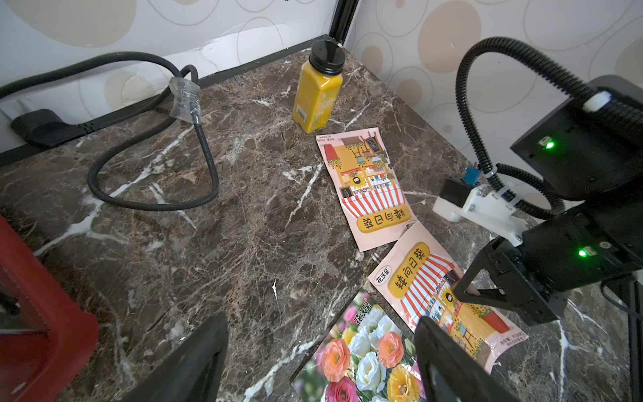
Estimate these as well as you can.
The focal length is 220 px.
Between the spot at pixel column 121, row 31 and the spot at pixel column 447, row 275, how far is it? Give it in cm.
49.5 cm
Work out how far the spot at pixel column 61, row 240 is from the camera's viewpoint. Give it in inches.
8.2 in
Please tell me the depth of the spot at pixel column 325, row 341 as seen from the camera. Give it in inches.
9.1 in
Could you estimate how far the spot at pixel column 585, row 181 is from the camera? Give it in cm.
16.9 cm
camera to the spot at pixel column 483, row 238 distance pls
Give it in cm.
35.5 cm
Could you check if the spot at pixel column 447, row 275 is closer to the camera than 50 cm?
yes
